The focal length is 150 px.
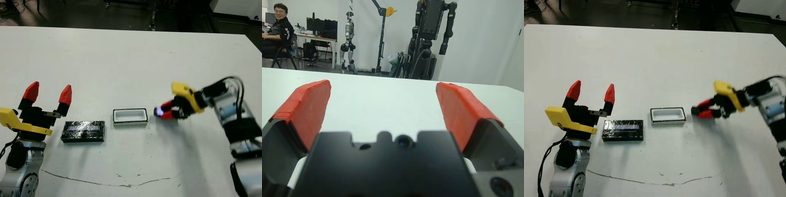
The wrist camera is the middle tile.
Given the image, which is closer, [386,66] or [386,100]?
[386,100]

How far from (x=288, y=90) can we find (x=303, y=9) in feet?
13.304

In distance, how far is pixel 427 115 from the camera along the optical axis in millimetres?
381

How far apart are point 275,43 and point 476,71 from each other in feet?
12.430

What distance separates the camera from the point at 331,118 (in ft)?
0.975

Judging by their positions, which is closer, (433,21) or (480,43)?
(433,21)

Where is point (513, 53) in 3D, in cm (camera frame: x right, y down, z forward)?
(247.7, -91.8, 319.4)

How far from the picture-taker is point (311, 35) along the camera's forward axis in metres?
3.095

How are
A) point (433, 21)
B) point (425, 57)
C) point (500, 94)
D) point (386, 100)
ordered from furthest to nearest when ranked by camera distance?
1. point (425, 57)
2. point (433, 21)
3. point (500, 94)
4. point (386, 100)

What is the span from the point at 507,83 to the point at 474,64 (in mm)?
799

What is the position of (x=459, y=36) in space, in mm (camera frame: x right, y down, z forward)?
(1321, -1251, 3075)

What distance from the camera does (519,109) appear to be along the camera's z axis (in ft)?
1.804

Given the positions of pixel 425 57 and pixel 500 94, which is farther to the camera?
pixel 425 57

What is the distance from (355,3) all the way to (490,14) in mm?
2676

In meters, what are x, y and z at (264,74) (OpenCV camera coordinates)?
(-0.441, -0.083, 0.484)

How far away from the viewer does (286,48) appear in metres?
2.255

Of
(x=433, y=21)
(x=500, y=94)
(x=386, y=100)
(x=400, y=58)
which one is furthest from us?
(x=400, y=58)

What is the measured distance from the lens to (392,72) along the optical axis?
372.1 centimetres

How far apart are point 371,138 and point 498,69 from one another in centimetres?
394.7

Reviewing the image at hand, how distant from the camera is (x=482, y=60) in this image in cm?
327.7

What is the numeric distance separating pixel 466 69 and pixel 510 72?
0.872 m

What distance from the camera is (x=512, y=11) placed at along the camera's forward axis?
2.956 metres

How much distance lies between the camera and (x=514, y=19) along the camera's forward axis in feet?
9.890
